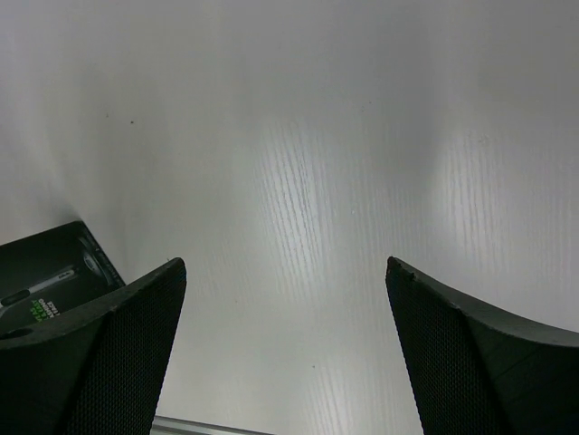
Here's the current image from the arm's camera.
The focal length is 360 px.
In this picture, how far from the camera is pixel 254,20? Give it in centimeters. About 26.7 centimeters.
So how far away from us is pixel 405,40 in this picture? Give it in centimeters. Maybe 23.9 centimeters.
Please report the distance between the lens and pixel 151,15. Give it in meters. The depth is 0.294 meters.
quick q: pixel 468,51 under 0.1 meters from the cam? nope
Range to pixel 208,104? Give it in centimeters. About 29.8 centimeters.
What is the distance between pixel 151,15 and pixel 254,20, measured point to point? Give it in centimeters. Approximately 9.5 centimeters.
